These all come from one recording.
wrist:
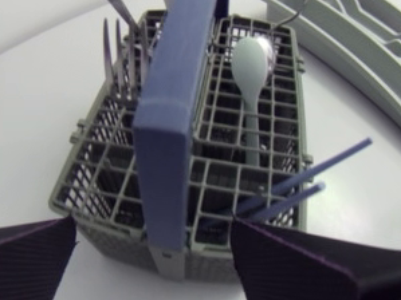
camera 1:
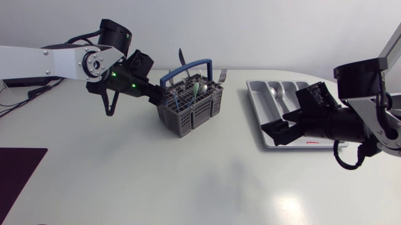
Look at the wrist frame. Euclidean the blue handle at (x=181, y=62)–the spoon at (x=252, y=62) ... 11.4 cm
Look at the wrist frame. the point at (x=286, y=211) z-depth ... 16.7 cm
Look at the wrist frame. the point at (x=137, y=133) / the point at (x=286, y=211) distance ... 11.3 cm
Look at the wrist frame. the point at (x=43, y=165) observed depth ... 31.0 cm
